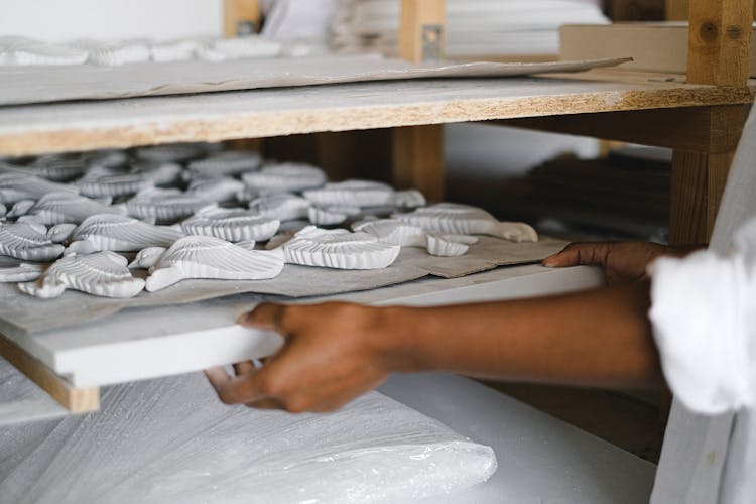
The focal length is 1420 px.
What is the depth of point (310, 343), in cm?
111.4
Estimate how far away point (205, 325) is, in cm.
118.1
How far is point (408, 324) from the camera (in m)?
1.116
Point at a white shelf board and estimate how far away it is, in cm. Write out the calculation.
Position in the image: (234, 342)
Opposite edges: (20, 346), (597, 269)
Span in pixels = sqrt((597 - 20)^2 + (346 - 269)^2) = 582 px
Actual span ≈ 48.0 cm
Depth = focal length * actual span / span in pixels = 1420 * 48.0 / 582 = 117.1 cm
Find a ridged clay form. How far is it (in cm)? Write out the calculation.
Position in the image: (467, 222)
Opposite edges: (395, 214), (537, 234)
Span in pixels = sqrt((537 - 395)^2 + (234 - 214)^2) = 143 px
Actual span ≈ 15.6 cm
Depth = focal length * actual span / span in pixels = 1420 * 15.6 / 143 = 154.9 cm
